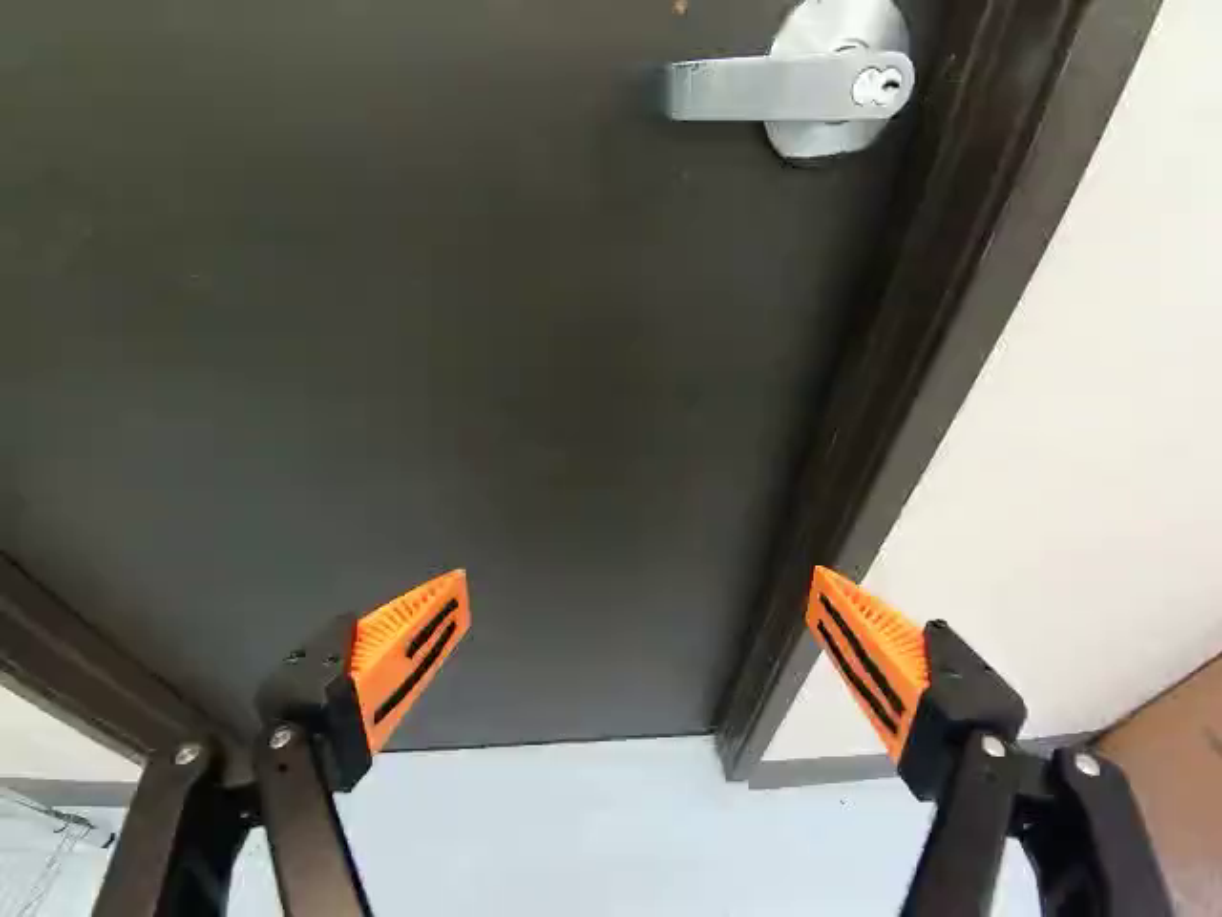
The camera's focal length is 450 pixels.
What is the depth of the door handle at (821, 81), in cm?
22.5
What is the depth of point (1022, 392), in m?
0.337
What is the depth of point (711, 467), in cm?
46.0
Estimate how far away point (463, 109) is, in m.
0.276
